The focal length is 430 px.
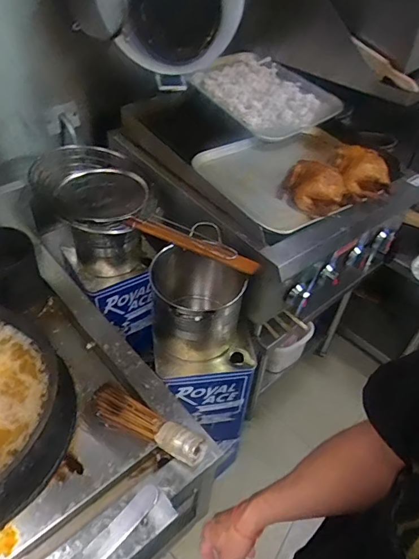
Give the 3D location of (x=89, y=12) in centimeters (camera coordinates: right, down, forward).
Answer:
(-30.8, -68.6, 109.5)

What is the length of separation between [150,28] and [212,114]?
0.289 meters

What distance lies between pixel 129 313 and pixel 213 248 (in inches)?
17.61

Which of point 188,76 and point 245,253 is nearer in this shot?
point 245,253

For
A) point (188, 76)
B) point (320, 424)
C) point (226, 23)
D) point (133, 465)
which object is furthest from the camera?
point (320, 424)

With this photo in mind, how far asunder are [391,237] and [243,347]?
2.019 feet

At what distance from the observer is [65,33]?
1242 mm

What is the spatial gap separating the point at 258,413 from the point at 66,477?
1.083m

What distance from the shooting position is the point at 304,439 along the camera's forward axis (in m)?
1.704

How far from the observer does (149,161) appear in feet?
4.019

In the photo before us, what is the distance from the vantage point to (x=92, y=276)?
1.219 meters

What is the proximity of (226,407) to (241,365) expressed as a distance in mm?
149

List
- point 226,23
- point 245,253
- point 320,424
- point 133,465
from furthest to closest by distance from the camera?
point 320,424
point 226,23
point 245,253
point 133,465

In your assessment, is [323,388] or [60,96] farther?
[323,388]

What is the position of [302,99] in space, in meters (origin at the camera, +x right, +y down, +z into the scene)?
(0.312, -0.606, 1.429)

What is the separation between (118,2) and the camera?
1.044 metres

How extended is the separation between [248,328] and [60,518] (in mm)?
600

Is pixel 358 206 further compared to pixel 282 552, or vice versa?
pixel 282 552

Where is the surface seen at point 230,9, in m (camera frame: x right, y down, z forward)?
(0.062, -0.795, 1.253)

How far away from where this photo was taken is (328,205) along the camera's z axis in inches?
41.77

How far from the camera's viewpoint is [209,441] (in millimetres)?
766

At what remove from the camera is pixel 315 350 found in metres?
1.913

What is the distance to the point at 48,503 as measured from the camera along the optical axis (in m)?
0.742
